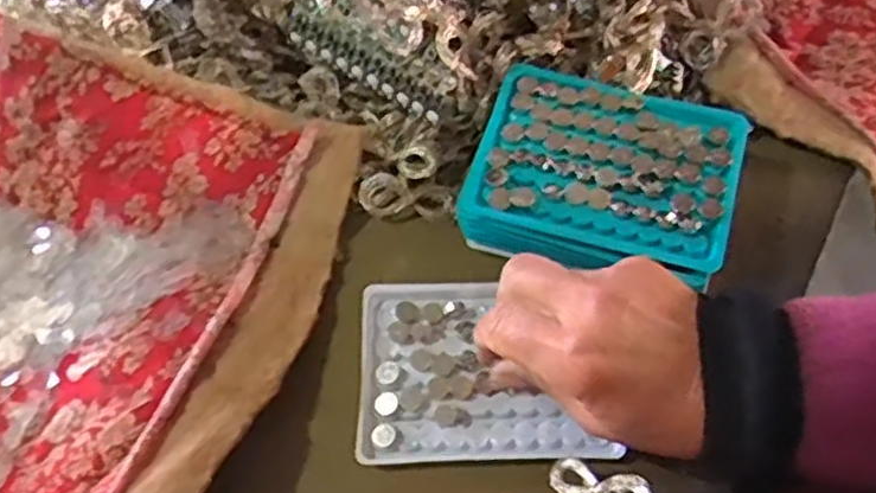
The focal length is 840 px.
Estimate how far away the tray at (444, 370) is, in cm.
42.8
